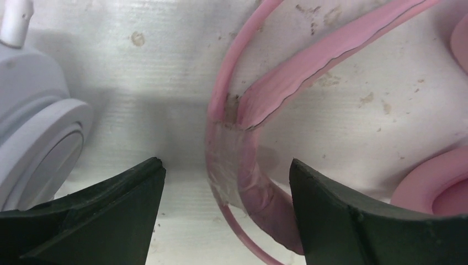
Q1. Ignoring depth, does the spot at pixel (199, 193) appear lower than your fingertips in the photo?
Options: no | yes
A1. yes

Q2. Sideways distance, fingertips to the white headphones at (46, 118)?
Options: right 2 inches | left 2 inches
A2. left 2 inches

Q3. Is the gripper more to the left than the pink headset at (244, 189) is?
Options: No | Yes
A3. Yes

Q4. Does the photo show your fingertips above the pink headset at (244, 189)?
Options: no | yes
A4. yes

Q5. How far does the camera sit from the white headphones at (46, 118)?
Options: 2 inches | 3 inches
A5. 3 inches

